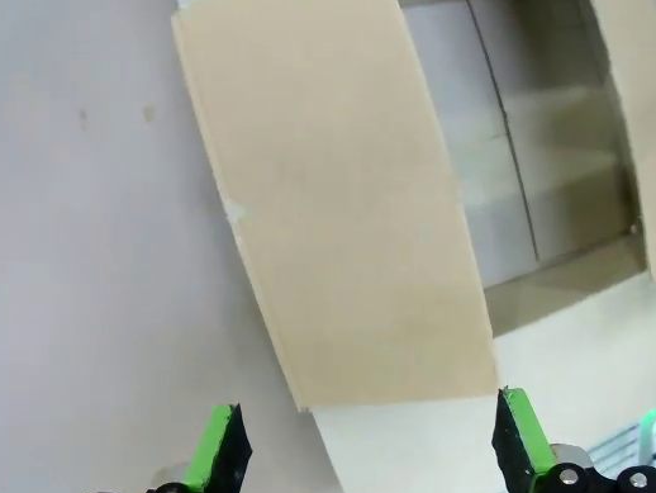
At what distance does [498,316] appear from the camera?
0.315 metres

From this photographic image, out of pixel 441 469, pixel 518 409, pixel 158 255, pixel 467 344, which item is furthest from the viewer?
pixel 158 255

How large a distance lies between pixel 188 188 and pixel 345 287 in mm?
177

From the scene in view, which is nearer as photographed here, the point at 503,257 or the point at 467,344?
the point at 467,344

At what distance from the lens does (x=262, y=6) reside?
21.1 cm

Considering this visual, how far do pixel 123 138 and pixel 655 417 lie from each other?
0.823 metres

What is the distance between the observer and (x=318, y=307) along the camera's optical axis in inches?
9.57

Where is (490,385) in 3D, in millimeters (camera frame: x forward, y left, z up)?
(210, -80, -68)

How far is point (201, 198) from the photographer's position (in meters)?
0.349

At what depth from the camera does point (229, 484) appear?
0.370ft

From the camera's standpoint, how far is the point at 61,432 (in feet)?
1.170

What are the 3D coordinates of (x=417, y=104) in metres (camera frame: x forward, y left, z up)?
(0.194, -0.039, 0.063)

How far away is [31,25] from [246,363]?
355 millimetres

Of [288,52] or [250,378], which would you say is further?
[250,378]

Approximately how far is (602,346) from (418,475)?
16.6 cm

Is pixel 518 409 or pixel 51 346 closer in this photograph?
pixel 518 409

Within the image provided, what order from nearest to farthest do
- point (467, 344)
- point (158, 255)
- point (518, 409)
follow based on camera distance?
point (518, 409) < point (467, 344) < point (158, 255)

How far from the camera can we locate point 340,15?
0.644 ft

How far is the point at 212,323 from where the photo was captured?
361mm

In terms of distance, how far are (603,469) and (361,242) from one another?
0.666 m

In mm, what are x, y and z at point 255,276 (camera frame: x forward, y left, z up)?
(256, 41, -17)

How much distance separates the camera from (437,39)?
0.352 m

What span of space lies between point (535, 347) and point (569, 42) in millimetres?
285
